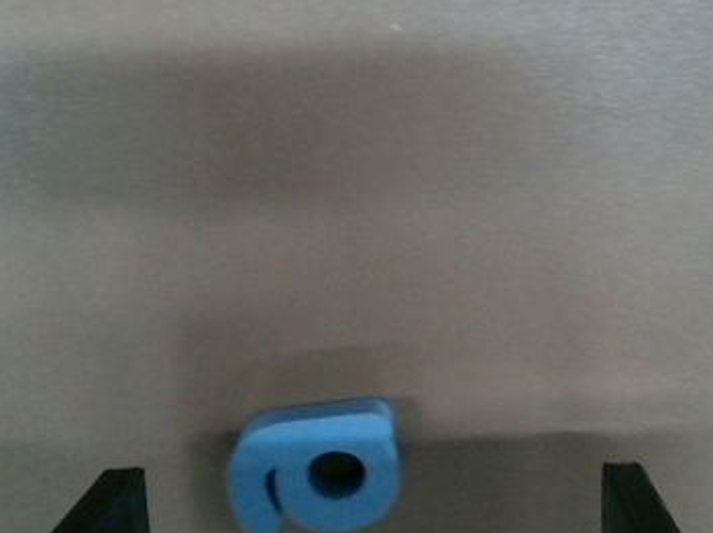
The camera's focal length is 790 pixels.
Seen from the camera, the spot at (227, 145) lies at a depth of 151 millimetres.
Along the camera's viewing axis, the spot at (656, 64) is 140 millimetres out.
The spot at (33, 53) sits 150 millimetres from the camera.
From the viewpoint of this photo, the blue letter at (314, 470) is 162 millimetres away.
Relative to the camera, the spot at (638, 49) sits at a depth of 139 millimetres.
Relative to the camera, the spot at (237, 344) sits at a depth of 159 millimetres.
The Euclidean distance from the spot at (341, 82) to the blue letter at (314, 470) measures 77 millimetres.
